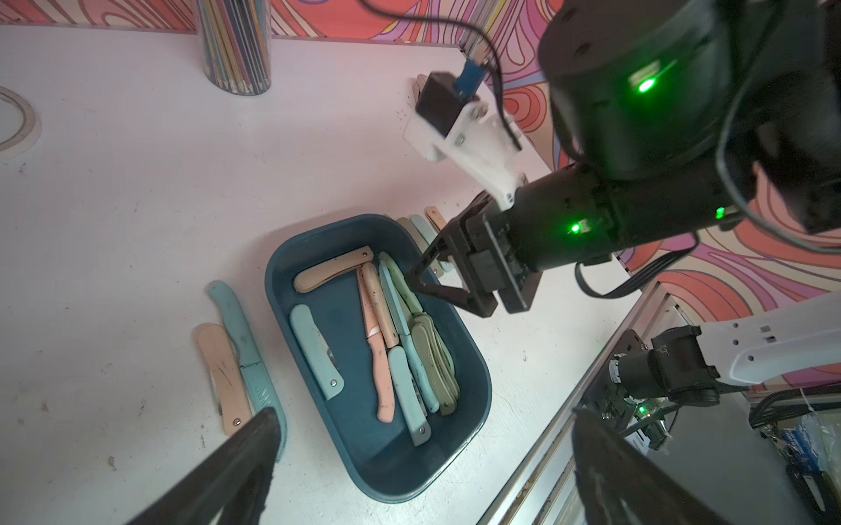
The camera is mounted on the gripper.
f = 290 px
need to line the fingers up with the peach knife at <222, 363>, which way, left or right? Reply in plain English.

Going by the photo, left.

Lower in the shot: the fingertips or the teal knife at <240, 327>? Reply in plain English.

In the shot, the fingertips appear lower than the teal knife at <240, 327>.

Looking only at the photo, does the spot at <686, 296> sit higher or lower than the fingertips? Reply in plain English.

In the photo, the spot at <686, 296> appears higher than the fingertips.

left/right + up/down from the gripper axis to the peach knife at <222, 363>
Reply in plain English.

It's 7.1 inches to the left and 4.4 inches down.

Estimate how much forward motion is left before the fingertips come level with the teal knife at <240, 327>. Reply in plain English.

About 6.3 inches along the axis.

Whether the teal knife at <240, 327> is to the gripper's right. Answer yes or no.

No

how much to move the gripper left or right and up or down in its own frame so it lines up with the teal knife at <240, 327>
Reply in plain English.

To line the gripper up with the teal knife at <240, 327> in its own frame, it should move 6.8 inches to the left and 3.7 inches down.

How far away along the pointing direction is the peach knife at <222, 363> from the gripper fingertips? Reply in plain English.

The peach knife at <222, 363> is 5.3 inches ahead.

